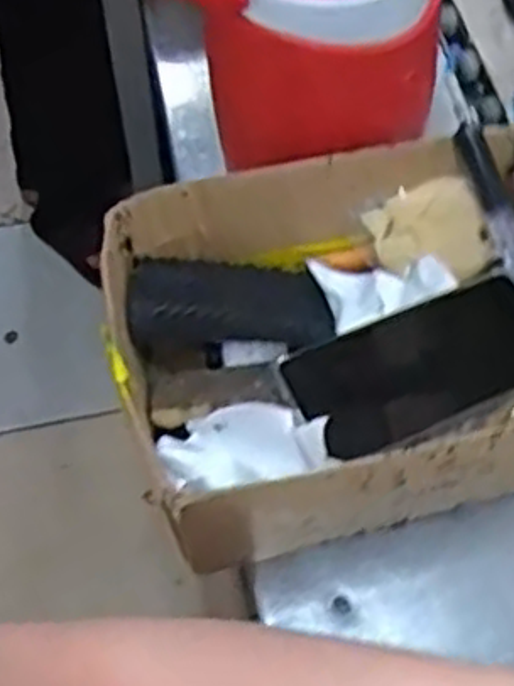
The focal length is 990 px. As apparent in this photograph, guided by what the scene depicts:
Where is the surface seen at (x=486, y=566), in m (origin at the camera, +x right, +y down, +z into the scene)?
(0.131, 0.128, 0.558)

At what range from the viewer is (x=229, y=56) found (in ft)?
1.952

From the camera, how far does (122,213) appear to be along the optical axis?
22.59 inches

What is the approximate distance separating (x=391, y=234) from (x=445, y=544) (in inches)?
7.72

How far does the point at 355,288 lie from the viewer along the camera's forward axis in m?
0.610

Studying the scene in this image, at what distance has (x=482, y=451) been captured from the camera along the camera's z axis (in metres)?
0.499

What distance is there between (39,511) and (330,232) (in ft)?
2.958

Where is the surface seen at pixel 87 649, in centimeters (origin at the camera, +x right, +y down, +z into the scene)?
(-5.6, 10.2, 34.0)

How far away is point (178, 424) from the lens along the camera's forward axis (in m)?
0.565

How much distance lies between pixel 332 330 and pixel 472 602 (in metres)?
0.176

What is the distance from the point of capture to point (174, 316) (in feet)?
1.905

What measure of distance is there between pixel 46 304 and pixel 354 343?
1049 mm

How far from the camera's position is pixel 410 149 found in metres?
0.598

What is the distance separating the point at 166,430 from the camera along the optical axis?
565mm

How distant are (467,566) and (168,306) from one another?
228 mm

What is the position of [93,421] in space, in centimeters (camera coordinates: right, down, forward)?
(-22.9, 11.2, 145.1)

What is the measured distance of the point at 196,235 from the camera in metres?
0.610

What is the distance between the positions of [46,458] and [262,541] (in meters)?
0.949
